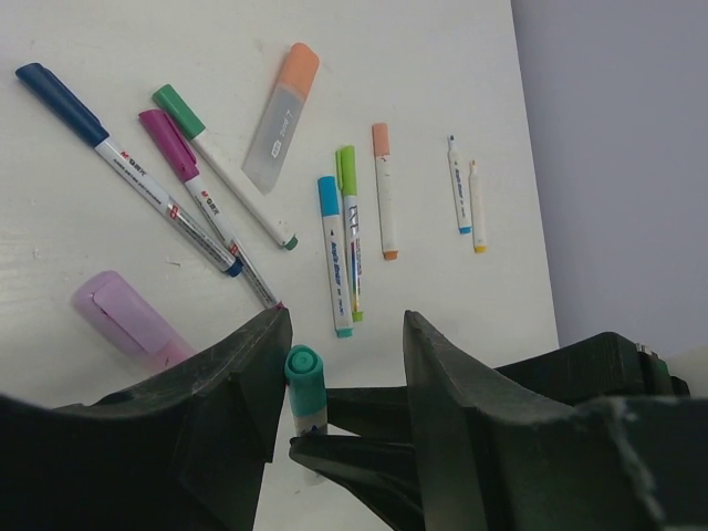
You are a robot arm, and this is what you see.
I'm trying to tell which is farther from the camera, the spot at (260, 335) or the spot at (136, 103).
the spot at (136, 103)
From the camera, how far is the spot at (693, 68) in meters? No need to be exact.
0.58m
How far from the camera would you say the spot at (357, 444) is in meters? No need to be exact.
0.16m
